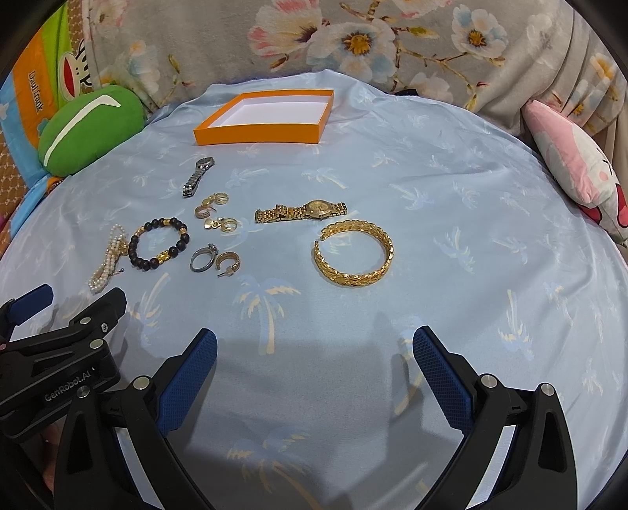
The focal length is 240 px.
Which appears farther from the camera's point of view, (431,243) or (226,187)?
(226,187)

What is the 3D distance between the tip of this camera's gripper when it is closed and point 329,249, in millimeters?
68

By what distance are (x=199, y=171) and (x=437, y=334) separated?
0.976 feet

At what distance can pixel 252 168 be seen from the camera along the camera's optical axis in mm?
266

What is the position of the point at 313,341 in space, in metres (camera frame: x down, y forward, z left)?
(0.043, 0.130, 0.001)

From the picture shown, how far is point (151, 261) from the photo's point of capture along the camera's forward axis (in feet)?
0.525

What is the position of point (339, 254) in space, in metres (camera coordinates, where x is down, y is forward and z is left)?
(-0.007, 0.174, -0.017)

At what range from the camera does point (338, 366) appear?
12.0cm

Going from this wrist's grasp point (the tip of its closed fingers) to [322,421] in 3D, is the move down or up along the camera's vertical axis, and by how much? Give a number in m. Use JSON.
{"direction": "down", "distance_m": 0.041}

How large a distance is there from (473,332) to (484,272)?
2.40 inches

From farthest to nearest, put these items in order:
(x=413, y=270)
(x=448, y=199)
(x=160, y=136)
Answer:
(x=160, y=136)
(x=448, y=199)
(x=413, y=270)

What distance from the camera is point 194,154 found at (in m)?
0.308

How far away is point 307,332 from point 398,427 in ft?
0.242

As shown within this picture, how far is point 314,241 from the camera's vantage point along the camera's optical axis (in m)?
0.172

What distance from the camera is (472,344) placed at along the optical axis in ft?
0.406

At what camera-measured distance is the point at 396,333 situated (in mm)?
133

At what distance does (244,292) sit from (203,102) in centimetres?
57.5

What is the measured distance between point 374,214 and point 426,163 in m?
0.167

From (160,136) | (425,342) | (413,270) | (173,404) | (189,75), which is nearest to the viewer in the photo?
(173,404)

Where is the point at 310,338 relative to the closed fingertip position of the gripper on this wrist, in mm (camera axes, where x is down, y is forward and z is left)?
(5, 2, 4)

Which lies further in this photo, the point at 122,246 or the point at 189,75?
the point at 189,75

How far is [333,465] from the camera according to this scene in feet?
0.278

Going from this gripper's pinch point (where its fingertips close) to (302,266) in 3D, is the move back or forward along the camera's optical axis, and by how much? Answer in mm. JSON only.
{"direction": "forward", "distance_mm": 37}

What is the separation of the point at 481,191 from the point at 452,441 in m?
0.287

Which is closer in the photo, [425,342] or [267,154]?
[425,342]

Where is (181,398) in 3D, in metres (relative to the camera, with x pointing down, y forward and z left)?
(0.050, 0.069, 0.049)

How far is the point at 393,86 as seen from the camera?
0.488 metres
